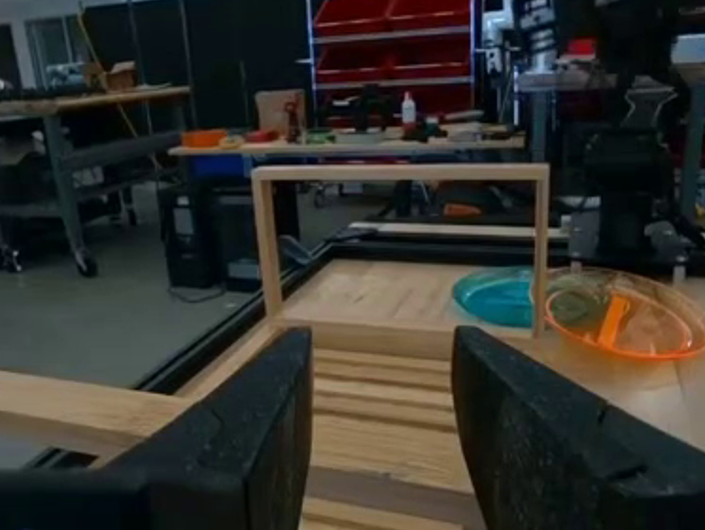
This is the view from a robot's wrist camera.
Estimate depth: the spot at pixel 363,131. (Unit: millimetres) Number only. 3611
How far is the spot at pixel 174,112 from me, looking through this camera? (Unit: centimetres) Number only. 479.9
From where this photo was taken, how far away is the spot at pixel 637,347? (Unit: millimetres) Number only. 535
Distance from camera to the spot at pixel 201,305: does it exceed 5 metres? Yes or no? no
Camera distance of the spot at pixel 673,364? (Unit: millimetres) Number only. 512
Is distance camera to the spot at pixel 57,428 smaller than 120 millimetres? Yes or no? no
